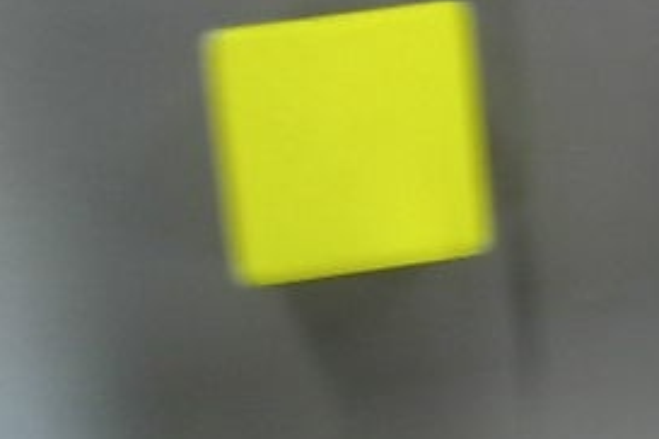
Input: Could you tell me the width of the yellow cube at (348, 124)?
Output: around 5.5 cm
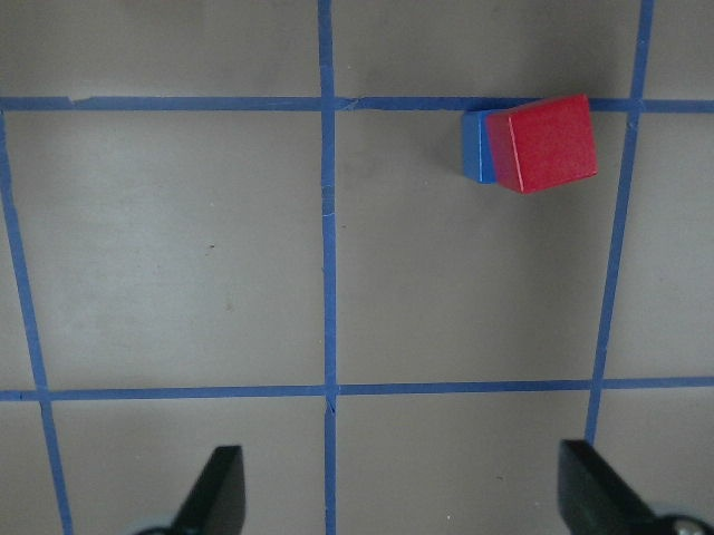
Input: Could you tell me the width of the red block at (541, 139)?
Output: around 6.2 cm
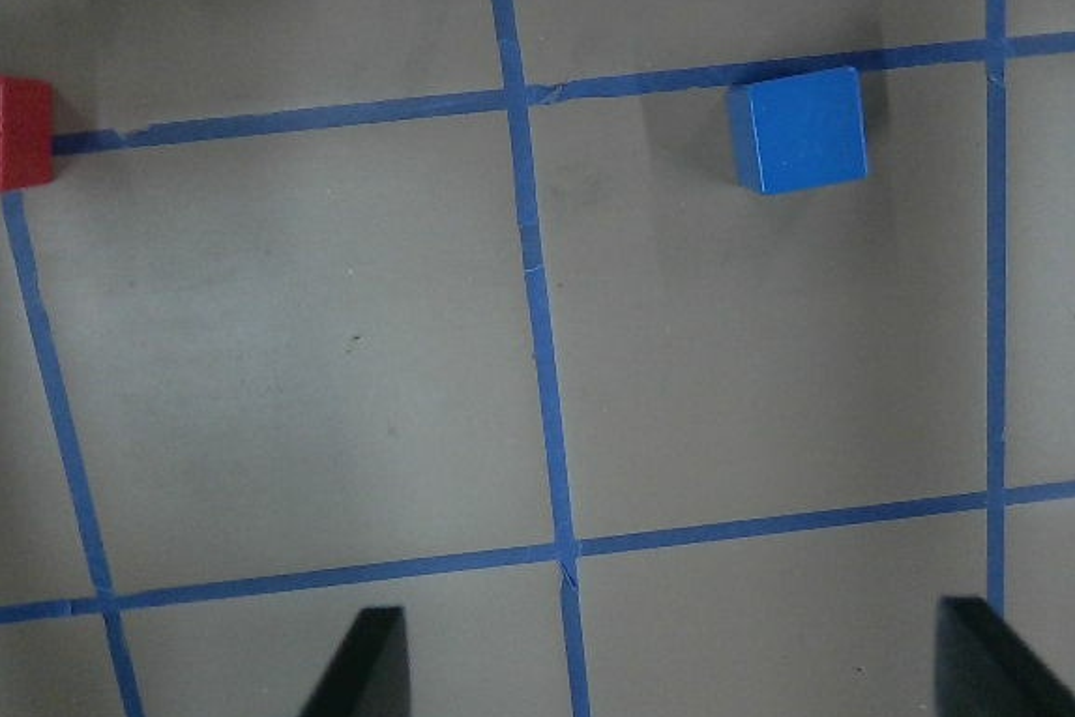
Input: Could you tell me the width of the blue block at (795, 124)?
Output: around 5.7 cm
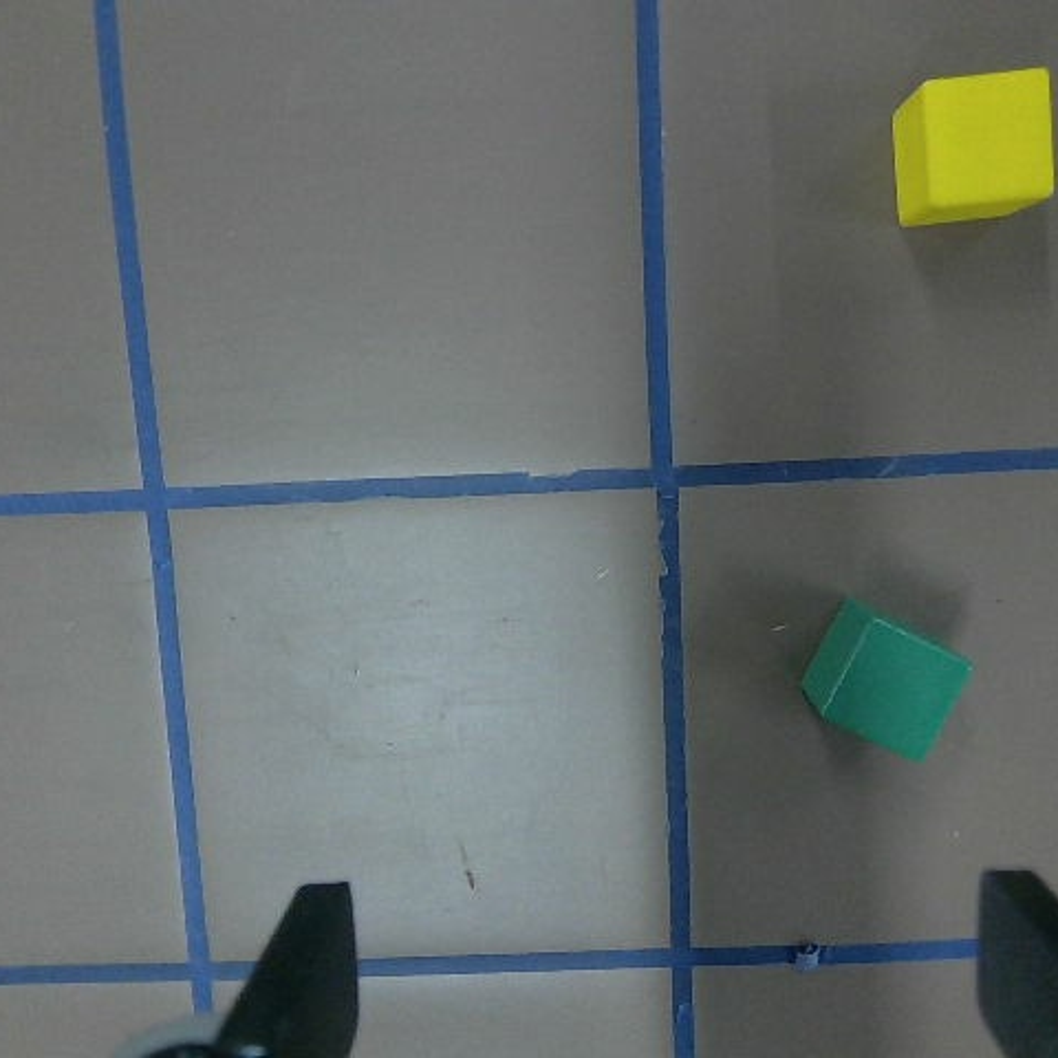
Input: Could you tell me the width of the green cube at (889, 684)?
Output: around 6.3 cm
